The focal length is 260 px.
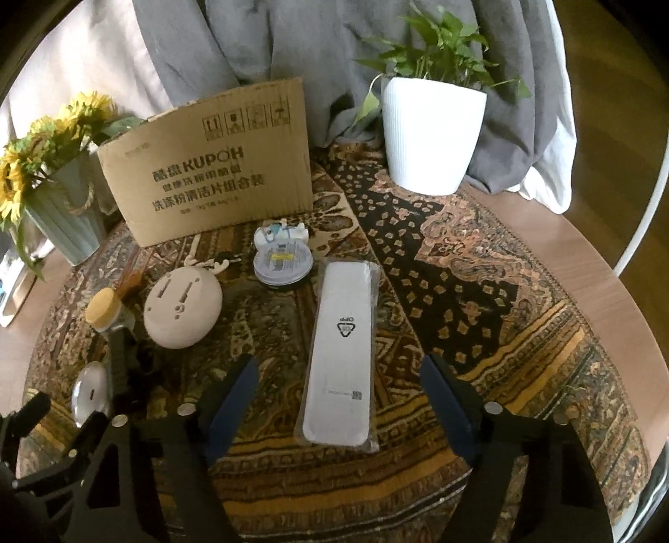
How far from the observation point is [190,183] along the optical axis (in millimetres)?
214

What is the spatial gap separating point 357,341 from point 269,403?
6.8 centimetres

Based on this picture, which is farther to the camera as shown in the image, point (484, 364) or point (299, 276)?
point (299, 276)

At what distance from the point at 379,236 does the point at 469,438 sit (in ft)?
0.69

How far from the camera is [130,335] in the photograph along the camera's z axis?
156mm

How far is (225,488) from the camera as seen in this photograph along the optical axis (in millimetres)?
103

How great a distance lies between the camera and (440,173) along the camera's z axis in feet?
0.93

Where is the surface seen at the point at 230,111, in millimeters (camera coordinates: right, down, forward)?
(-94, -153, 172)

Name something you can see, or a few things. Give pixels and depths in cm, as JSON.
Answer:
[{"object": "white remote", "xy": [341, 359], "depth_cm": 15.1}, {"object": "small disc", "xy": [282, 261], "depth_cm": 20.2}]

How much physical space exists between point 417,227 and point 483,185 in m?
0.18

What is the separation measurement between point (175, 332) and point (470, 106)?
1.150 ft

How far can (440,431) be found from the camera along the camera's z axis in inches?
4.93

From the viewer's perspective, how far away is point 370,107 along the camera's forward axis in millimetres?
234

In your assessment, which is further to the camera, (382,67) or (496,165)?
(496,165)

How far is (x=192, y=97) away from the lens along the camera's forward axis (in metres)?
0.31

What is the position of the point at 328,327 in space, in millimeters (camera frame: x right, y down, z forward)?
(-6, 26, 167)

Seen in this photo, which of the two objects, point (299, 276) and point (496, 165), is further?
point (496, 165)

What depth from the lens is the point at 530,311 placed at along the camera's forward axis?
6.95 inches
